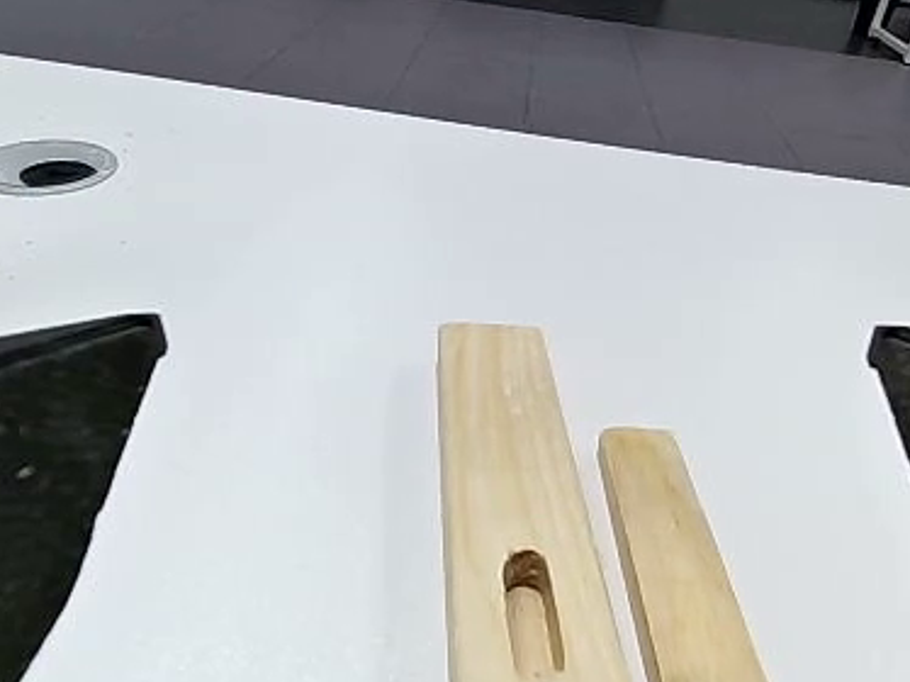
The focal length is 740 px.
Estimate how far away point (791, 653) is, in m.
0.18
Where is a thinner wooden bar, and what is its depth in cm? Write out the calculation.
Location: (694, 632)
Edges: (642, 649), (741, 616)
Apparent size = sqrt((741 - 642)^2 + (649 - 616)^2) = 104 px
Real size ≈ 2.5 cm
Depth = focal length * real size / apparent size = 740 * 2.5 / 104 = 17.8 cm
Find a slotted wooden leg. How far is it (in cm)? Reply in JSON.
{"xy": [526, 632], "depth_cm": 16.1}
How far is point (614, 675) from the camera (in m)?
0.15
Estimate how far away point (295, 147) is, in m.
0.40
